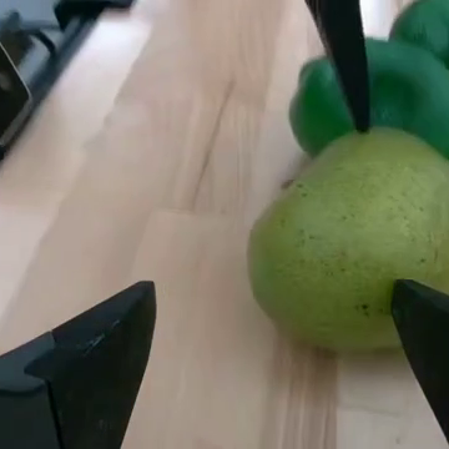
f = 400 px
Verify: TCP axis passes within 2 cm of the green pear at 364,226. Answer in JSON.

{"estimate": false}

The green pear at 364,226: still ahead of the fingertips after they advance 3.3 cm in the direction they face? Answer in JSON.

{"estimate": false}

